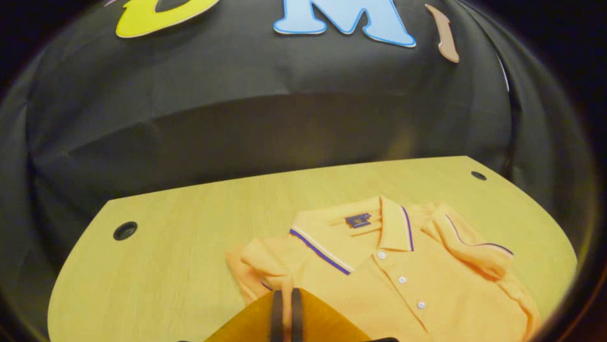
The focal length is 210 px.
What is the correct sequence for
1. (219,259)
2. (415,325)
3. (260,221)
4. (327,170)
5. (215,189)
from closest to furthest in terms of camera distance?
1. (415,325)
2. (219,259)
3. (260,221)
4. (215,189)
5. (327,170)

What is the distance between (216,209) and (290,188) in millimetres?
140

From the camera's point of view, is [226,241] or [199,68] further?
[199,68]

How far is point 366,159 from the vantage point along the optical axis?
1.668 ft

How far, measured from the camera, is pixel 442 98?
0.466 metres

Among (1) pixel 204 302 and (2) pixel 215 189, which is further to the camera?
(2) pixel 215 189

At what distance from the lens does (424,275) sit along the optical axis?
0.182 meters

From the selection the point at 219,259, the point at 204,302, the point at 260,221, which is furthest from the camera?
the point at 260,221

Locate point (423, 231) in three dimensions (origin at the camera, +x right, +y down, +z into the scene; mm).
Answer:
(178, 92, 254)

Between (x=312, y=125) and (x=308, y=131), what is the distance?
19 mm

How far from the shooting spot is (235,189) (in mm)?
372

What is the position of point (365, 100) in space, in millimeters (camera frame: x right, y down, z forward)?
(143, -187, 434)

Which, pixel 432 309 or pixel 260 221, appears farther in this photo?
pixel 260 221

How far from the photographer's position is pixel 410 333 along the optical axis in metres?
0.116

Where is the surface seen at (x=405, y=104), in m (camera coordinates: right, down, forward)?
(0.257, -0.199, 0.452)

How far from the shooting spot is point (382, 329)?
0.414 feet

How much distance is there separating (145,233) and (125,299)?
0.457 feet

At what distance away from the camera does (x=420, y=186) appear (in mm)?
383

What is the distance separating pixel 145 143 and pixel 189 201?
19.6 centimetres

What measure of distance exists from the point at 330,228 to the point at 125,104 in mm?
495

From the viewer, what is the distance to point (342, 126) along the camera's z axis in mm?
454

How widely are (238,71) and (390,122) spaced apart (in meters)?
0.369

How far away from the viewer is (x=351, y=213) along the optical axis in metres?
0.288
